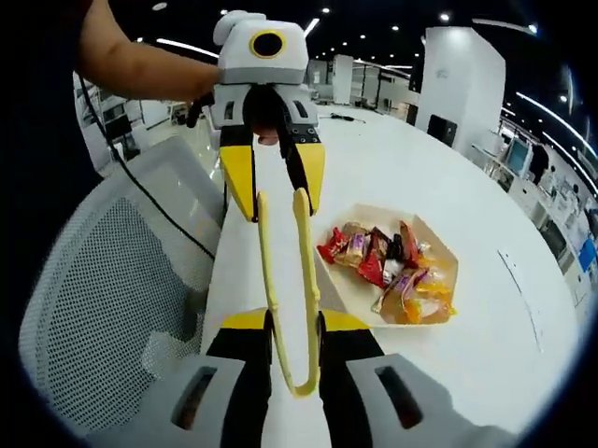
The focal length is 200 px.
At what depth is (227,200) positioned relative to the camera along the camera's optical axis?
357 mm

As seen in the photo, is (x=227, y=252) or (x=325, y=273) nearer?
(x=325, y=273)

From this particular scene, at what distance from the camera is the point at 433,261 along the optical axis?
0.227 meters

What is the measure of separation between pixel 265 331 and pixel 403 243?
245mm

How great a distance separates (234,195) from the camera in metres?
0.110

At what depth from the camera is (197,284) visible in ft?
0.782

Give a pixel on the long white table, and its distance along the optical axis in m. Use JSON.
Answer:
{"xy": [402, 160], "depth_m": 0.574}

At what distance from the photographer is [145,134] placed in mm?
2983

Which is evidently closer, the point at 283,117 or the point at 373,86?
the point at 283,117

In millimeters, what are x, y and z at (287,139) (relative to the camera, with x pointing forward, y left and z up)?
(129, 6, 60)

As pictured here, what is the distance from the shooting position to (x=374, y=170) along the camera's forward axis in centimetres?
48.5

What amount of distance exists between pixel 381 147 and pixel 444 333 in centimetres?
66.9

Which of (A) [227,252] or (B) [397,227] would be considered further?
(B) [397,227]

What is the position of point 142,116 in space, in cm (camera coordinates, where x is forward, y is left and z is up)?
(298.7, 354.5, 252.7)

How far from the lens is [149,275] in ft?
0.590

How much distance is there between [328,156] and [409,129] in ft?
3.383

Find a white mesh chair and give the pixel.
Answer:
(103, 280)

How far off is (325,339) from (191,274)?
0.225 meters

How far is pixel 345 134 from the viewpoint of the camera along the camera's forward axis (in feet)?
2.430
